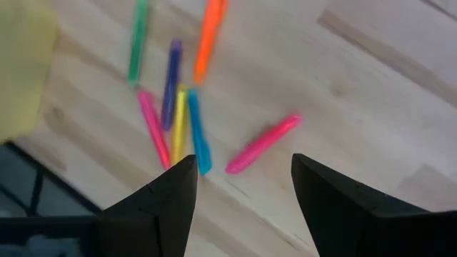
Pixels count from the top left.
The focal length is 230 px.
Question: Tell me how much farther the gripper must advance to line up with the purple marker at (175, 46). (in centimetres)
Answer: 13.6 centimetres

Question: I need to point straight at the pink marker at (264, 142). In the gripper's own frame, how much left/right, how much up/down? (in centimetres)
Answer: Right 2.4 centimetres / down 3.2 centimetres

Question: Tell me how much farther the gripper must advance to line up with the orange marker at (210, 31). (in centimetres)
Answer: 12.1 centimetres

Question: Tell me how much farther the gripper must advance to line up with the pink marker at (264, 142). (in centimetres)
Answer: 9.9 centimetres

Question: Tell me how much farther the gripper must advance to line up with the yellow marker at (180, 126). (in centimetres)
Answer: 12.5 centimetres

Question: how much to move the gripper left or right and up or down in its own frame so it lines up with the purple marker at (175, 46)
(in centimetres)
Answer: Left 5.9 centimetres / up 5.0 centimetres

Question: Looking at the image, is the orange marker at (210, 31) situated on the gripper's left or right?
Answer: Left

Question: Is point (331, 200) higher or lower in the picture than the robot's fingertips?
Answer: Lower

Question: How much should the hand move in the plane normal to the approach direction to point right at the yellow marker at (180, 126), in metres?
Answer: Left 0.058 metres / down 0.026 metres

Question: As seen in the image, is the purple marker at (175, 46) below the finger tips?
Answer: No

